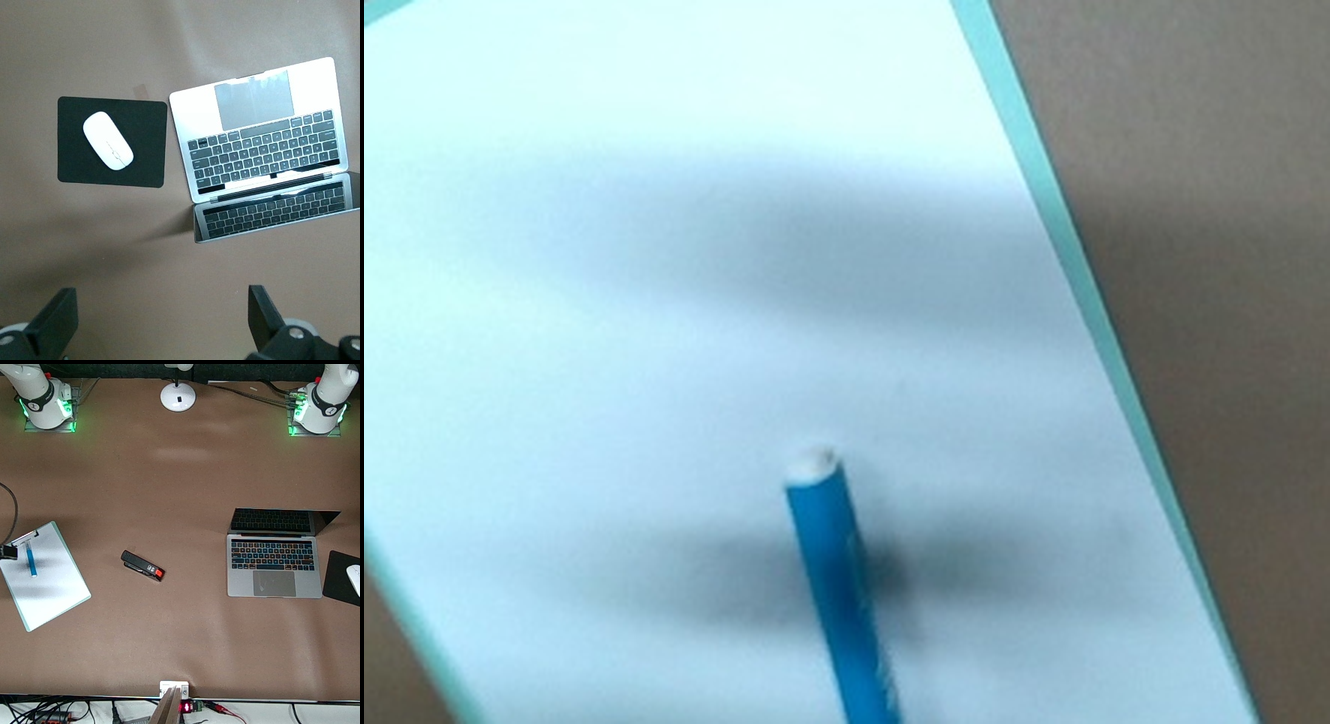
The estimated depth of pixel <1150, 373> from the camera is thirty centimetres.
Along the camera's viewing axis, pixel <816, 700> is thirty-two centimetres out.
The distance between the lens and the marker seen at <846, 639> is thirty centimetres.
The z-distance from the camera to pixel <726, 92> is twenty-nine centimetres.
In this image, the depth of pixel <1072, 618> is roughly thirty-one centimetres.
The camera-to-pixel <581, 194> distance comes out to thirty centimetres.
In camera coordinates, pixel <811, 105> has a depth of twenty-nine centimetres.
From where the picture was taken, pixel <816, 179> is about twenty-nine centimetres away.
